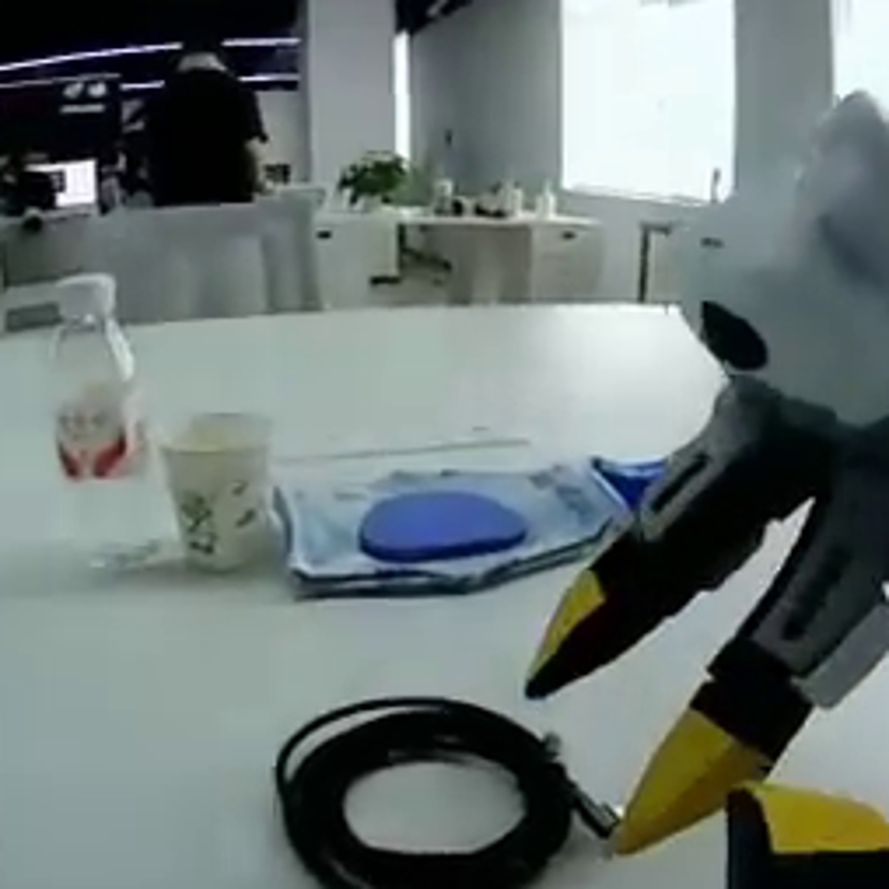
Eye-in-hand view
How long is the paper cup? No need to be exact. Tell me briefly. The actual length of the paper cup is close to 94 millimeters.
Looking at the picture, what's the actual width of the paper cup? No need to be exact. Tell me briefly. Measured across, the paper cup comes to 54 millimeters.
